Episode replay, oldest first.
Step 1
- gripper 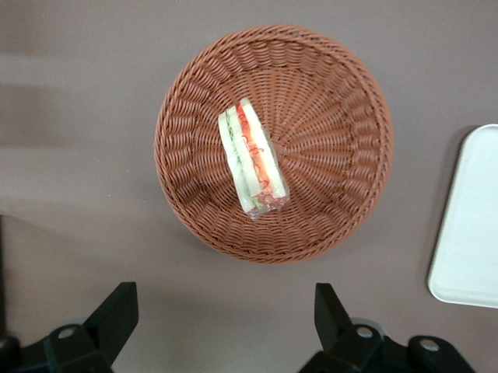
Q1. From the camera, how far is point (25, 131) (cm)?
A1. 43 centimetres

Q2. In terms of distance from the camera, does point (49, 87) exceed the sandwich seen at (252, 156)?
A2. Yes

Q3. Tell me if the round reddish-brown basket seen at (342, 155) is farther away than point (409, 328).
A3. No

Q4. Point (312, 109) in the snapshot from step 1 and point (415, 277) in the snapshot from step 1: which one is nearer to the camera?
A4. Point (312, 109) in the snapshot from step 1

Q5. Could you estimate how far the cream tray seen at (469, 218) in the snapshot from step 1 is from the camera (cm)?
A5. 43 centimetres

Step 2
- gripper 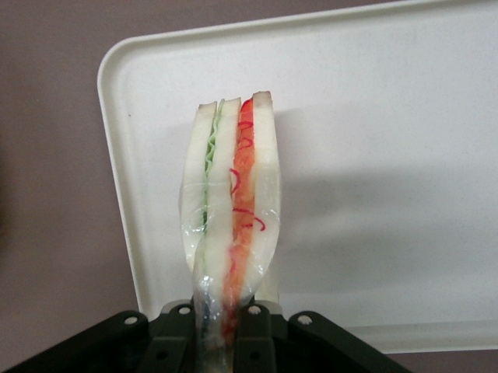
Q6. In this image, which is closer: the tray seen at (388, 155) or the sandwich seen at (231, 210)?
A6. The sandwich

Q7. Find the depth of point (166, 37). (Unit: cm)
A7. 22 centimetres

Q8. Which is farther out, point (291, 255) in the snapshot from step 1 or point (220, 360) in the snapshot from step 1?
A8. Point (220, 360) in the snapshot from step 1

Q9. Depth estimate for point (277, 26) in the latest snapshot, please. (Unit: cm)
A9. 21 centimetres

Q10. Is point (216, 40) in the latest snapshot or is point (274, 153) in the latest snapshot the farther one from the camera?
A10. Point (216, 40) in the latest snapshot

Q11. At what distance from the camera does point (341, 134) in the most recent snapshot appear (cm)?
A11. 23 centimetres

